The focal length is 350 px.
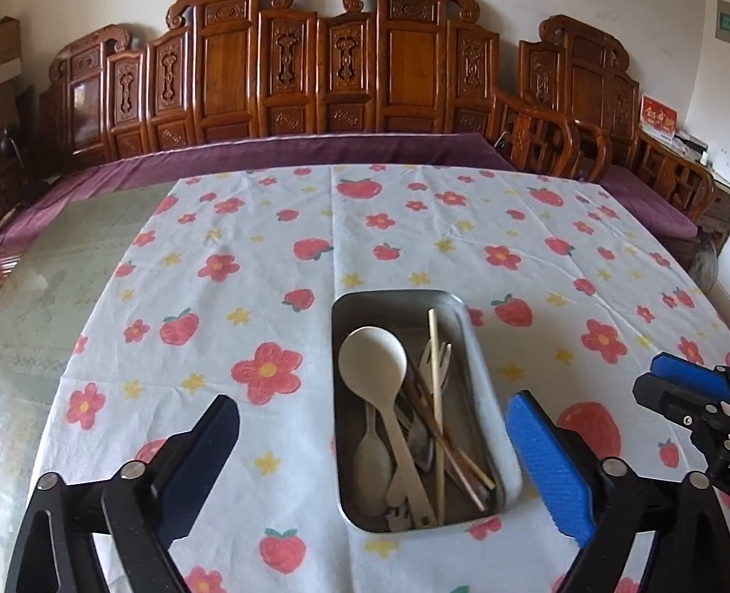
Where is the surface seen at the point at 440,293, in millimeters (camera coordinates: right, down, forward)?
(71, -3, 323)

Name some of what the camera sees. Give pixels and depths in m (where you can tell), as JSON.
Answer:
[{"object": "fork", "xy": [443, 372], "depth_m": 0.299}, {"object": "large cream spoon", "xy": [375, 363], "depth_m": 0.285}, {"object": "metal tray", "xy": [479, 363], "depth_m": 0.272}, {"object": "carved wooden bench", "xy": [319, 75], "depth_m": 1.084}, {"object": "glass-topped table", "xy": [65, 267]}, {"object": "smaller spoon", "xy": [372, 461], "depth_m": 0.242}]

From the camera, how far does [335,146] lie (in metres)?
1.053

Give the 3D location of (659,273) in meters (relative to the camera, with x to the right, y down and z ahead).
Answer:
(0.533, -0.044, 0.462)

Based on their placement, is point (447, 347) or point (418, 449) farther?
point (447, 347)

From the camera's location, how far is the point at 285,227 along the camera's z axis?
0.499 m

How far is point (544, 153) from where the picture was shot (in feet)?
2.838

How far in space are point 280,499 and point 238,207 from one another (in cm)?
46.0

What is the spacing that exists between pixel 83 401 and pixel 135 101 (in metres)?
1.362

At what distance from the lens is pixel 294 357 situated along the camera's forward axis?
331mm

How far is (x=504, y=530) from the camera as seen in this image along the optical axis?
8.22 inches

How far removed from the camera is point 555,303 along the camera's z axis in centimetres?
39.6

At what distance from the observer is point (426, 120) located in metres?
1.198

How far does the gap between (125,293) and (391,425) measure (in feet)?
1.260

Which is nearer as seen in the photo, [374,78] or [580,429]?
[580,429]

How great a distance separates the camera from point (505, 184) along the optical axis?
65.2 cm

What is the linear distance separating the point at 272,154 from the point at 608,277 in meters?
0.976

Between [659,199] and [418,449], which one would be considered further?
[659,199]
